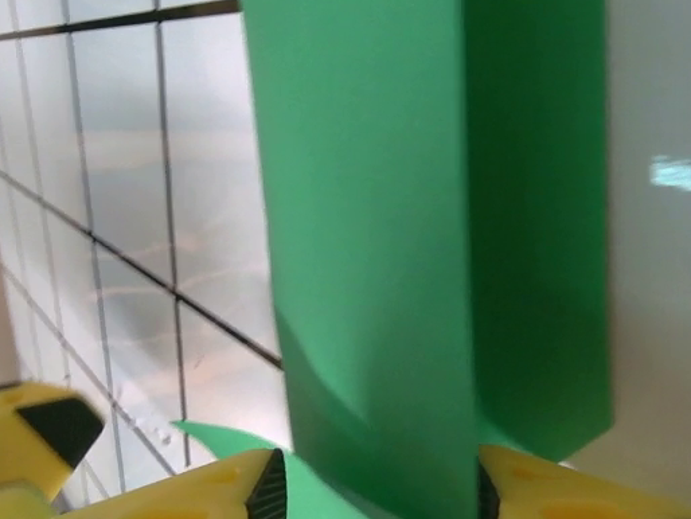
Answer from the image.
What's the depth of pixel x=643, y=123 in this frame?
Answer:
74 millimetres.
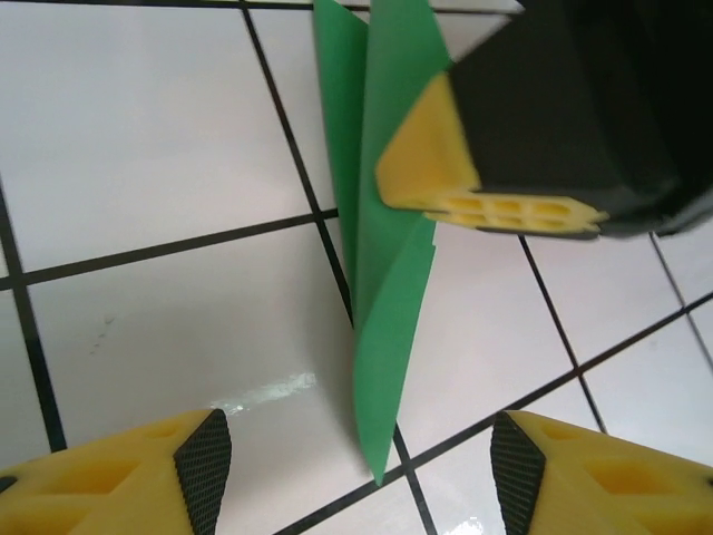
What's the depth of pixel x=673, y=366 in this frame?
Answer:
234 millimetres.
